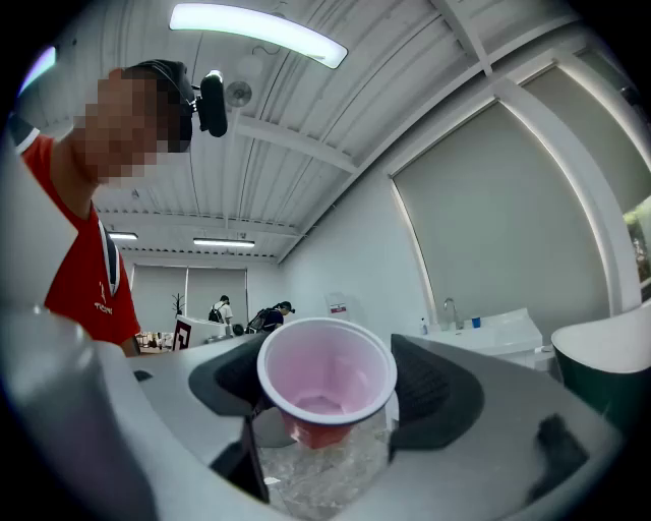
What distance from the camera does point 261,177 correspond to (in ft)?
6.111

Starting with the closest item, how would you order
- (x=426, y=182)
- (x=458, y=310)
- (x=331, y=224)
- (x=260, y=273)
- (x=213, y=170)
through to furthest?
(x=458, y=310)
(x=426, y=182)
(x=213, y=170)
(x=331, y=224)
(x=260, y=273)

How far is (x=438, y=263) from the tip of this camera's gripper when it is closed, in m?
1.585

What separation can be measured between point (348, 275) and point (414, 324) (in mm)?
1069

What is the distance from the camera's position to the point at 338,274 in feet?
7.613

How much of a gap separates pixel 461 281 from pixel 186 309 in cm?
536.9

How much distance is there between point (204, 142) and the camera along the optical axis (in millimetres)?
1168

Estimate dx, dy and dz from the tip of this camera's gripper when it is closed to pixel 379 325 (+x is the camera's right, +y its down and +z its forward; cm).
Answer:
(62.0, 68.3, 151.9)

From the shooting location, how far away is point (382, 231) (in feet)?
5.458

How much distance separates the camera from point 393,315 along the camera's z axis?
1498mm

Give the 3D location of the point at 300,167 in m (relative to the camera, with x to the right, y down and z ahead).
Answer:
(-0.338, -1.234, 1.832)

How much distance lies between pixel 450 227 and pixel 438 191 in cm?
38.8

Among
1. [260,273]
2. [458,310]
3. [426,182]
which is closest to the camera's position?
[458,310]

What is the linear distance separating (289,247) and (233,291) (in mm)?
2067

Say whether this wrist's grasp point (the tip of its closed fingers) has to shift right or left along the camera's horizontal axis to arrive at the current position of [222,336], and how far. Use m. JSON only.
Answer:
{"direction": "left", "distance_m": 0.127}

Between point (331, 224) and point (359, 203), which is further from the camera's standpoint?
point (331, 224)

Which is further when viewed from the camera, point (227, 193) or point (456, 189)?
point (227, 193)

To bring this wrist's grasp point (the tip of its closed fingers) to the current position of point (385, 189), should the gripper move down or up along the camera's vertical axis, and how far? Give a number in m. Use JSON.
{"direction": "up", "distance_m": 0.881}

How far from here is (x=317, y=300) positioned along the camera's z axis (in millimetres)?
2802

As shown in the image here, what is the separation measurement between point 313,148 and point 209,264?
13.210ft

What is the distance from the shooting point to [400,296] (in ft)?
4.742

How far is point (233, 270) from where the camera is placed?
4.054 metres

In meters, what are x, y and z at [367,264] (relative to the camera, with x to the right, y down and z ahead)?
(0.508, 0.041, 1.841)

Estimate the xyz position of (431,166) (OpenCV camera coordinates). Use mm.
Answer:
(1122, -1004, 1291)

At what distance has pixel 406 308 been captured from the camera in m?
1.377

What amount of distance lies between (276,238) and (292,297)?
156.2 cm
